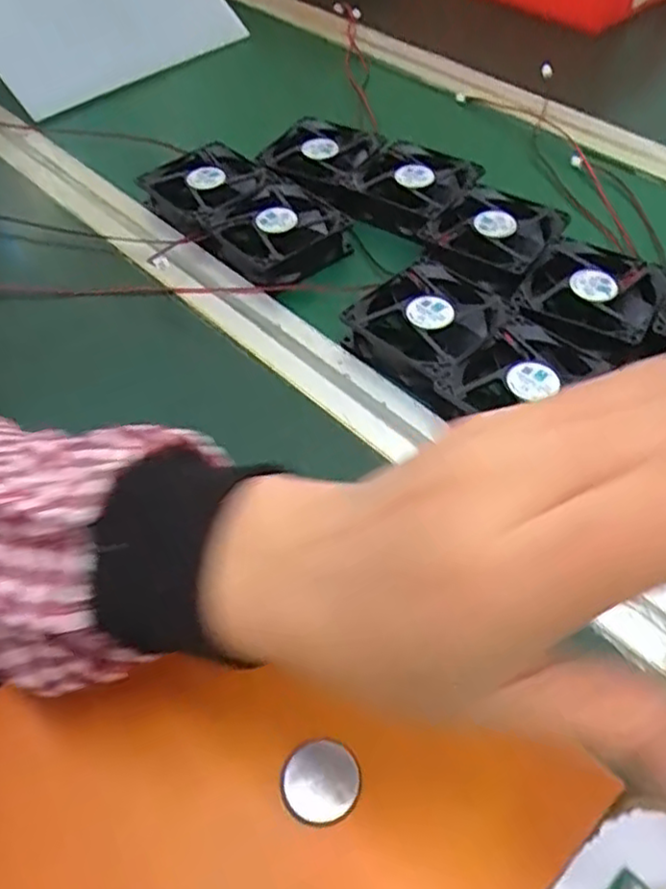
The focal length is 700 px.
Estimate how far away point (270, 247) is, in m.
0.488
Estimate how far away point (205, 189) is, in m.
0.530
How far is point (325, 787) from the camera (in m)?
0.263
